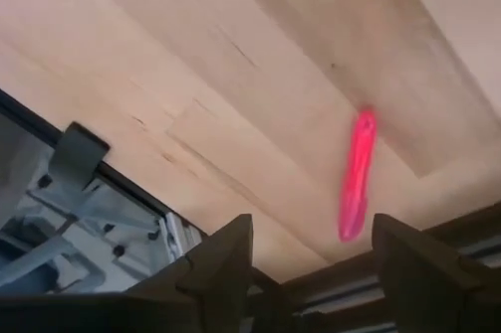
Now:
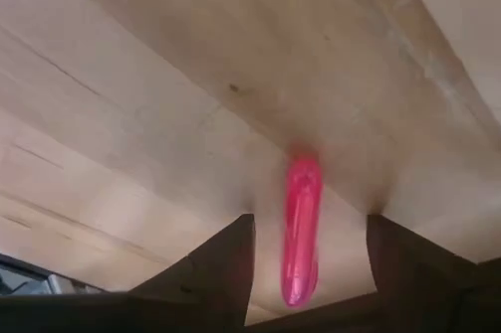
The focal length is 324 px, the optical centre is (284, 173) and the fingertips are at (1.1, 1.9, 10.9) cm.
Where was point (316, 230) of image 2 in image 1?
[369, 166]
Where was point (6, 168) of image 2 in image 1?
[182, 116]
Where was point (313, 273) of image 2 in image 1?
[362, 205]
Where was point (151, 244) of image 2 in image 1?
[255, 186]
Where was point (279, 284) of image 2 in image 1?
[337, 217]
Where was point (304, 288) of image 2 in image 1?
[355, 222]
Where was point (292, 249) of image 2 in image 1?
[352, 178]
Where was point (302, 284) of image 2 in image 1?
[355, 217]
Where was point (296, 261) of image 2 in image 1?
[355, 190]
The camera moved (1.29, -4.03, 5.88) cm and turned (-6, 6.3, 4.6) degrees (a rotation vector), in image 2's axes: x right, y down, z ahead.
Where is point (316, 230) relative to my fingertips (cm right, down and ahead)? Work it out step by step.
Same point in image 1: (369, 166)
Lens distortion: small
Without the rotation = (369, 166) rotated by (6, -6.3, -4.6) degrees = (330, 127)
Parallax in y = 127 - 230 = -103 px
Pixels from centre = 127 - 173 = -46 px
Depth = (focal length * move down - pixels from centre * move ahead) / parallax = (324 * (-4.03) - (-46) * 5.88) / (-103) = (-1305.72 - (-270.48)) / (-103) = -1035.24 / (-103) = 10.1 cm
Right of the camera = (x - centre x) * depth / focal length = (316 - 284) * 10.1 / 324 = 1.0 cm
Down from the camera = (y - centre y) * depth / focal length = (230 - 173) * 10.1 / 324 = 1.8 cm
From the fingertips = (right, down, depth) - fingertips = (1.0, 1.8, 10.1) - (1.1, 1.9, 10.9) = (-0.1, -0.1, -0.8) cm
Between the fingers? yes
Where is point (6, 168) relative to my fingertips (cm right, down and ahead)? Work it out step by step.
Same point in image 1: (182, 116)
Lens distortion: small
Without the rotation = (182, 116) rotated by (6, -6.3, -4.6) degrees = (132, 87)
Parallax in x = 132 - 6 = 126 px
Pixels from centre = 132 - 284 = -152 px
Depth = (focal length * move right - pixels from centre * move ahead) / parallax = (324 * 1.29 - (-152) * 5.88) / 126 = (417.96 - (-893.76)) / 126 = 1311.72 / 126 = 10.4 cm
Right of the camera = (x - centre x) * depth / focal length = (6 - 284) * 10.4 / 324 = -8.9 cm
Down from the camera = (y - centre y) * depth / focal length = (168 - 173) * 10.4 / 324 = -0.2 cm
From the fingertips = (right, down, depth) - fingertips = (-8.9, -0.2, 10.4) - (1.1, 1.9, 10.9) = (-10.0, -2.1, -0.5) cm
Between the fingers? no
